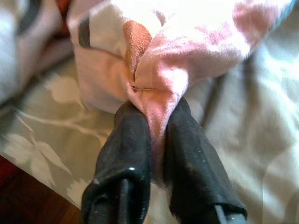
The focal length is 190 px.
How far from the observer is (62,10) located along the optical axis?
140 mm

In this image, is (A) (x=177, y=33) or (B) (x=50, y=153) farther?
(B) (x=50, y=153)

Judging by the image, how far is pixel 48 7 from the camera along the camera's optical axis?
0.14 m

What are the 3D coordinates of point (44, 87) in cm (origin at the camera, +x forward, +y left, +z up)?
(16.3, 9.0, 2.1)

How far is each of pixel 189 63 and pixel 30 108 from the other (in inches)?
5.93

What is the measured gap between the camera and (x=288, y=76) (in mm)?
123

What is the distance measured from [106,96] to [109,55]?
2.4 centimetres

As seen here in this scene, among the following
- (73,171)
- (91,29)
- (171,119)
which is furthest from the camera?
(73,171)

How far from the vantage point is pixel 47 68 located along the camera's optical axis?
0.16 m

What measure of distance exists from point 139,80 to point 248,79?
7.8cm

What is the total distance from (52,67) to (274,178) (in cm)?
18.3

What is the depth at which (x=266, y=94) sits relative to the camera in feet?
0.39

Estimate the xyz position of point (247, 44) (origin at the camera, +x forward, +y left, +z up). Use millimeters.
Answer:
(97, -53, 35)

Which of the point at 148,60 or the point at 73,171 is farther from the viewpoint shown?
the point at 73,171

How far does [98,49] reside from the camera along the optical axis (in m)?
0.10

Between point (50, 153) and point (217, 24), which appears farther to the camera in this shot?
point (50, 153)

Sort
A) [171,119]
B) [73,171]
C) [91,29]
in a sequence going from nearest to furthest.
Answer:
1. [171,119]
2. [91,29]
3. [73,171]

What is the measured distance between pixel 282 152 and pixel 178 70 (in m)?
0.08

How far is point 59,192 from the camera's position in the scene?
174 millimetres

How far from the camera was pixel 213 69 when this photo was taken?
92mm

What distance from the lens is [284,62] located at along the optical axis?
126 millimetres

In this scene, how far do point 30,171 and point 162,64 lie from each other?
0.579 ft

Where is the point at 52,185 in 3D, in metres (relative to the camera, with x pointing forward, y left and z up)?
(0.174, 0.089, -0.070)
